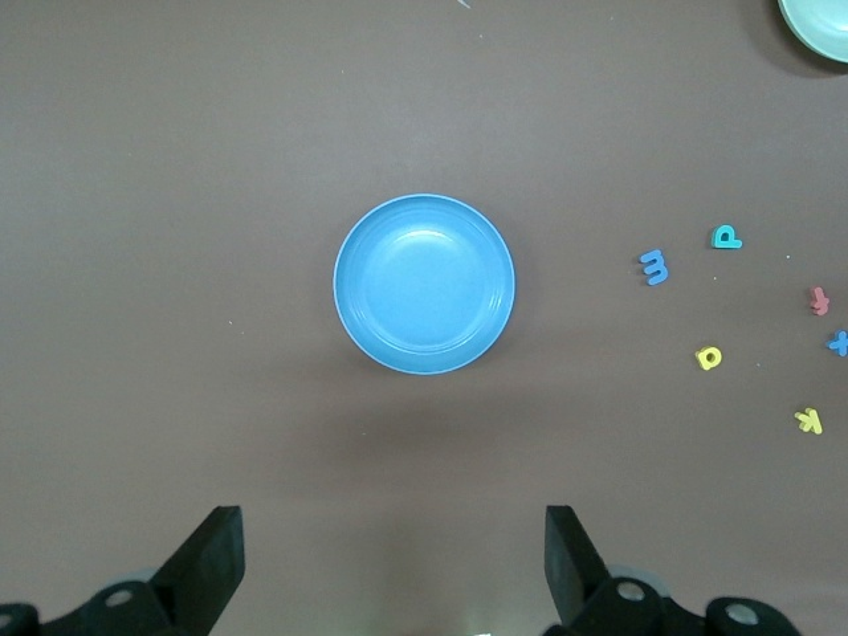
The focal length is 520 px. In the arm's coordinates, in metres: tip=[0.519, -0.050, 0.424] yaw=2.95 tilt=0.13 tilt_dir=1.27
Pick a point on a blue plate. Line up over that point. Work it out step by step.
Blue plate: pixel (425, 274)
Going straight down, the gripper lands at: (423, 298)
Gap right in the image ~ 0.003 m
Gap up in the image ~ 0.026 m
Image right, in the arm's axes = (cos(yaw), sin(yaw)) = (cos(2.95), sin(2.95)) = (-0.982, 0.190)
Image up, in the arm's axes = (-sin(yaw), cos(yaw)) = (-0.190, -0.982)
Move = gap right * image right + gap up * image up = 0.003 * (-0.982, 0.190) + 0.026 * (-0.190, -0.982) = (-0.008, -0.025) m
Target = tip + move = (0.519, -0.050) + (-0.008, -0.025) = (0.511, -0.075) m
Distance to move = sqrt((-0.008)**2 + (-0.025)**2) = 0.026 m
Lined up to begin with (within 0.02 m)? 0.026 >= 0.02, so no
